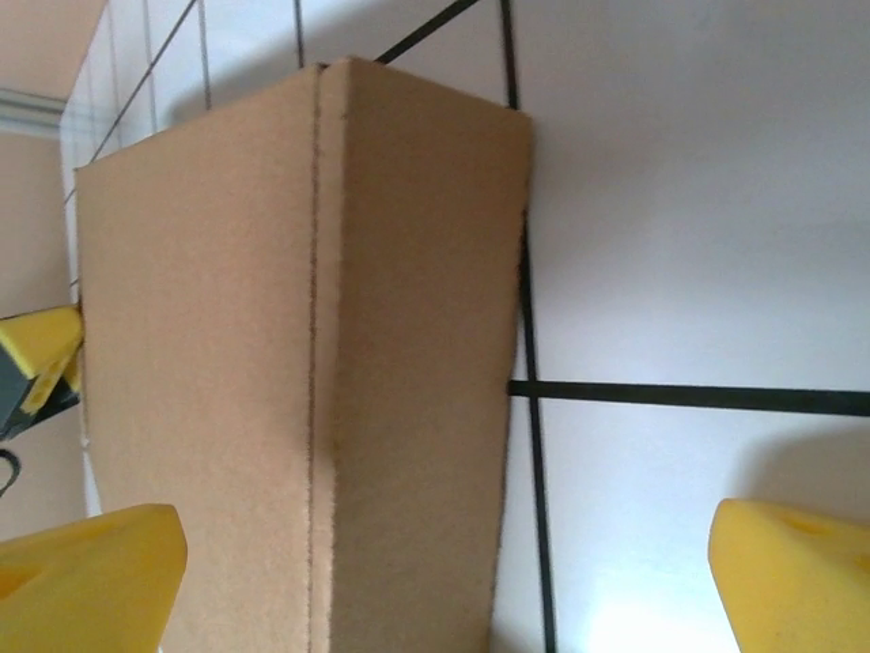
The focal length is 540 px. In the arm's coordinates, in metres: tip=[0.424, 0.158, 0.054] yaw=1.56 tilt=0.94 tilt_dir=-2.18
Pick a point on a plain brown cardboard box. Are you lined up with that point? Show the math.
Plain brown cardboard box: pixel (301, 255)
Where the gripper would land, going straight down: (584, 483)
Error right in the picture ~ -0.030 m
Error up in the picture ~ 0.051 m
Picture right, in the arm's axes = (cos(yaw), sin(yaw)) = (cos(1.56), sin(1.56)) = (0.011, 1.000)
Picture up, in the arm's axes = (-sin(yaw), cos(yaw)) = (-1.000, 0.011)
Move = error right * picture right + error up * picture up = -0.030 * (0.011, 1.000) + 0.051 * (-1.000, 0.011) = (-0.051, -0.029) m
Goal = tip + move = (0.424, 0.158) + (-0.051, -0.029) = (0.373, 0.129) m
Distance to move = sqrt((-0.051)**2 + (-0.029)**2) = 0.059 m
Lined up (within 0.02 m)? 0.059 >= 0.02, so no
